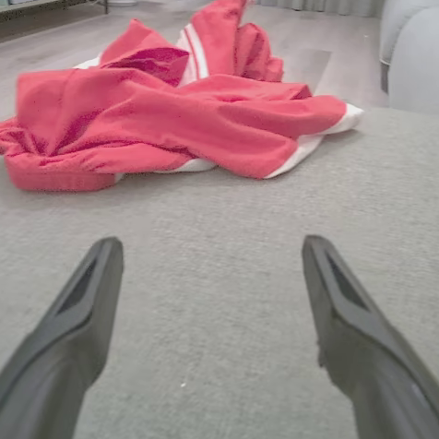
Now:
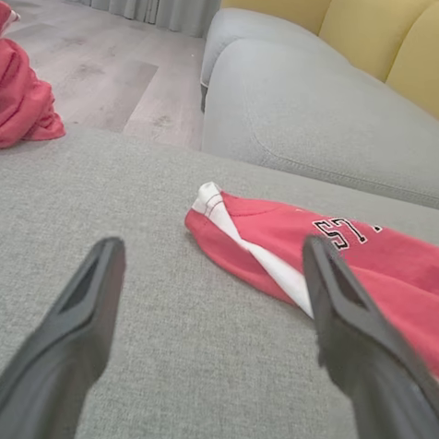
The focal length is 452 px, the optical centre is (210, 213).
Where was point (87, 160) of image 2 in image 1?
hidden
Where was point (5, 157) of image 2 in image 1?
hidden
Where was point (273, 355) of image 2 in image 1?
out of view
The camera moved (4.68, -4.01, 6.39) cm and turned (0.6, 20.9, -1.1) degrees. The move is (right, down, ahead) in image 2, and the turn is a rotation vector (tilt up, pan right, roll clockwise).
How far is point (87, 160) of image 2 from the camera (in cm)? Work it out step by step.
Match in image 1: hidden, so can't triangulate
Depth by eye ≈ 37.0 cm
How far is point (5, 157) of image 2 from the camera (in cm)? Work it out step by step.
Match in image 1: hidden, so can't triangulate
Depth by eye ≈ 34.2 cm
